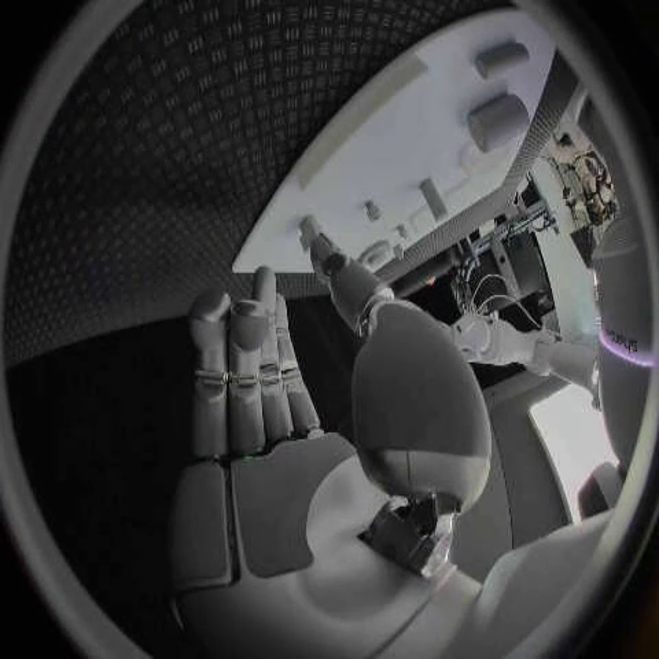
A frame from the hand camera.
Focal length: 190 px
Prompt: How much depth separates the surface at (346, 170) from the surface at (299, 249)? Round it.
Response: Around 10 centimeters, I think.

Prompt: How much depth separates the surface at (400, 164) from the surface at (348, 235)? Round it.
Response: Around 11 centimeters, I think.

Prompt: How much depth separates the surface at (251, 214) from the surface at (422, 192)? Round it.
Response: Around 4 centimeters, I think.

